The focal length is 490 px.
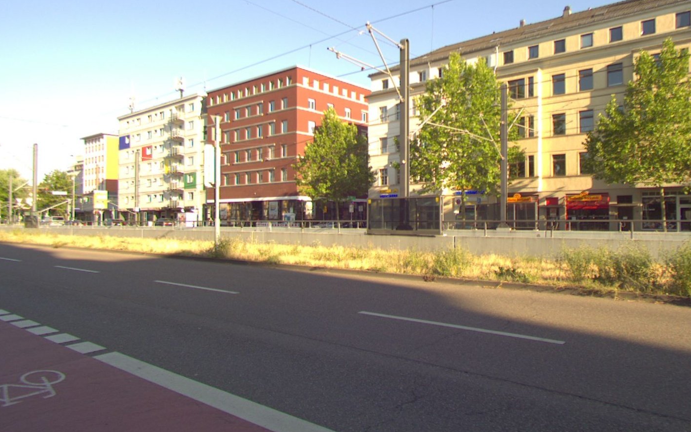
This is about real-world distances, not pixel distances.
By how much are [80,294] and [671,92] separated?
32792 mm

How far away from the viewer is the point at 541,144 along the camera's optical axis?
41.5 meters

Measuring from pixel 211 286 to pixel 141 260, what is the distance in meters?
7.48

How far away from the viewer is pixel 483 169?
42049 mm

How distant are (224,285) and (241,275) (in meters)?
1.38

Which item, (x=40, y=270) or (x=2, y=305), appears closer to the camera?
(x=2, y=305)

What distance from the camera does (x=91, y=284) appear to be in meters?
11.1

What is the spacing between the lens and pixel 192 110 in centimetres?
8019

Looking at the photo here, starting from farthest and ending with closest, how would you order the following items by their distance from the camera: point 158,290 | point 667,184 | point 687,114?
point 667,184 → point 687,114 → point 158,290

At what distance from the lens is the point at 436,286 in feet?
31.1

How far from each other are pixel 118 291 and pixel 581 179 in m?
38.0

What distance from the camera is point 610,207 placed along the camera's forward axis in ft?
124

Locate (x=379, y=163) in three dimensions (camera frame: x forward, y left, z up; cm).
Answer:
(5410, -387, 565)

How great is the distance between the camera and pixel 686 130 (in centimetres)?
2741

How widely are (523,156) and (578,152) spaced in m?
5.96

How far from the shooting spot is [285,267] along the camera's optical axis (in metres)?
12.8

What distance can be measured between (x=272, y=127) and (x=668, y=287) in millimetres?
62960

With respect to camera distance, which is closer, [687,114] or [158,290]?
[158,290]

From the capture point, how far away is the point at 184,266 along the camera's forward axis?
47.9ft

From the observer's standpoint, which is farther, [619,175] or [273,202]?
[273,202]

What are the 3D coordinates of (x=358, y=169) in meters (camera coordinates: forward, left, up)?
(49.29, -1.31, 4.55)

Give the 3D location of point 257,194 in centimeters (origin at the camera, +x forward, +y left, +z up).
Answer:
(6905, 1208, 296)

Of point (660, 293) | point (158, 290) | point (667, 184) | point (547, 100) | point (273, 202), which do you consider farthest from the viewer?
point (273, 202)
